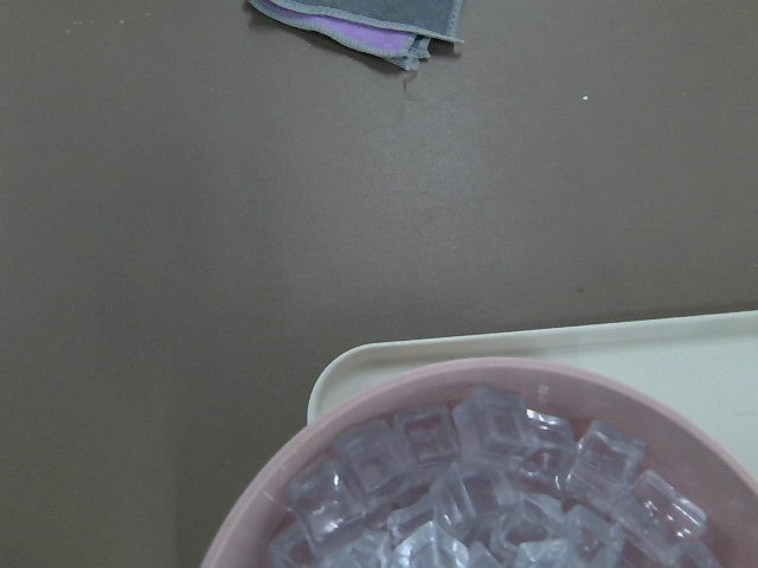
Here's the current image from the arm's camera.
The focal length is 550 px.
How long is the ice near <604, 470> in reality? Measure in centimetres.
3.0
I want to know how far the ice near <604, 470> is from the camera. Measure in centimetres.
20.1
